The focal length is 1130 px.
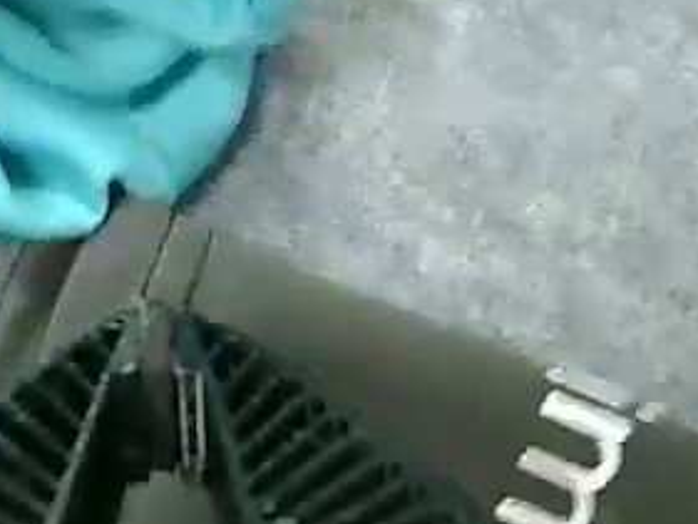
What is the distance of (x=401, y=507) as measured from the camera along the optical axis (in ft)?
0.33

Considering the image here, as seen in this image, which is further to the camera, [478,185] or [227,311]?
[478,185]

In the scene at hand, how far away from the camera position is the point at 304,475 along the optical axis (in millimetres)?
101

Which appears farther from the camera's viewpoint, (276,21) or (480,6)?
(480,6)

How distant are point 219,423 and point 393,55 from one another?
0.10m

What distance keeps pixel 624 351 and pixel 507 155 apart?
37 millimetres

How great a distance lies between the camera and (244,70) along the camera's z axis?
18.1cm

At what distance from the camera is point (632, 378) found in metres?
0.19

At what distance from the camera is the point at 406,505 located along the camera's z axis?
3.93 inches

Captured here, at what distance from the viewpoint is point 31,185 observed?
6.32 inches

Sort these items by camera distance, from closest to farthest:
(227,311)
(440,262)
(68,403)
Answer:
(68,403), (227,311), (440,262)

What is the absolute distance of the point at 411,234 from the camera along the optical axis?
0.19 metres

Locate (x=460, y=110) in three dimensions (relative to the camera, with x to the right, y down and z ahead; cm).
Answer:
(1.9, -2.6, 19.8)

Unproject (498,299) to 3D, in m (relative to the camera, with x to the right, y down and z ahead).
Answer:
(0.024, 0.006, 0.190)

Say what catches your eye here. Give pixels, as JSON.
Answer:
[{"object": "dark fabric", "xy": [450, 438]}]

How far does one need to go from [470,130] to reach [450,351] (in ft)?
0.18

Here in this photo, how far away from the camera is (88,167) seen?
0.16 m

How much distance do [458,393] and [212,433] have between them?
1.96 inches
